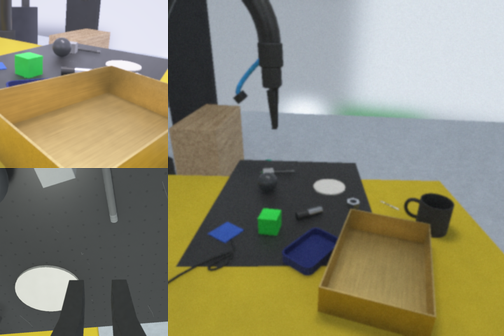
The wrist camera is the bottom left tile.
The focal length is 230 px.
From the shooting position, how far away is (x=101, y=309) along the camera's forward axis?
387mm

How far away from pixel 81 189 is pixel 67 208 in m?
0.029

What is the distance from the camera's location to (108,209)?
268 mm

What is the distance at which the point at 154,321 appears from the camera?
0.410 m

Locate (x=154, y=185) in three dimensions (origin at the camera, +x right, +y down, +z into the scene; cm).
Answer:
(7.7, -7.3, 24.8)

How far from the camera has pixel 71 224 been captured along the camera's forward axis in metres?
0.282

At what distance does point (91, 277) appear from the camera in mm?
338

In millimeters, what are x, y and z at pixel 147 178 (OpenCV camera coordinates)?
(68, -79, 244)

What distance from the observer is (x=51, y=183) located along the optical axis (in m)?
0.216

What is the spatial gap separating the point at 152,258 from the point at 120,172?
0.132 metres

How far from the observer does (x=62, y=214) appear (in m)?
0.273

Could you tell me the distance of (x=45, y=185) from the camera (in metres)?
0.217

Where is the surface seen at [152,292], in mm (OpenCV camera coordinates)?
(109, 64, 360)

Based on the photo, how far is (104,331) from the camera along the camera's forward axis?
193.5 centimetres
